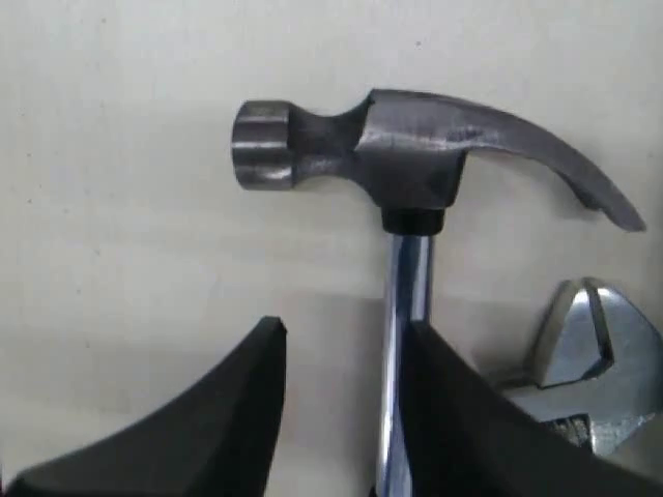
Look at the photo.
Q: The spot at x=528, y=332 farther than the spot at x=434, y=217 by? Give it in centimetres. Digits only.
A: 2.2
Q: How far away from the viewer does the spot at x=387, y=82 sit? Give it in centimetres. Digits only.
A: 14.3
Q: I'd like to know the distance between the spot at x=367, y=304 and the spot at x=528, y=332. Give it in centimetres. Digits only.
A: 5.0
Q: Is distance camera to the spot at x=364, y=249 smaller than 20 cm? Yes or no?
A: Yes.
